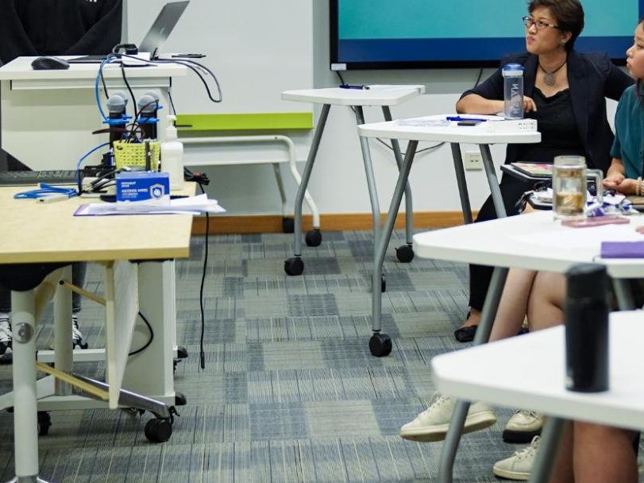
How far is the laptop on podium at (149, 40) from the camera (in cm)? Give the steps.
Edges: (114, 57), (188, 0)
True size ≈ 29.2 cm
Size in pixels = √((188 − 114)² + (57 − 0)²) = 93 px
Focal length ≈ 1430 px
Depth = focal length × true size ÷ size in pixels = 1430 × 29.2 ÷ 93 = 449.0 cm
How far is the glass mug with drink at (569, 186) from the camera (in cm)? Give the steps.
Edges: (568, 155), (568, 217)
True size ≈ 14.3 cm
Size in pixels = 217 − 155 = 62 px
Depth = focal length × true size ÷ size in pixels = 1430 × 14.3 ÷ 62 = 329.8 cm
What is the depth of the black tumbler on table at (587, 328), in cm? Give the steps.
Edges: (587, 264), (587, 393)
True size ≈ 17.3 cm
Size in pixels = 393 − 264 = 129 px
Depth = focal length × true size ÷ size in pixels = 1430 × 17.3 ÷ 129 = 191.8 cm
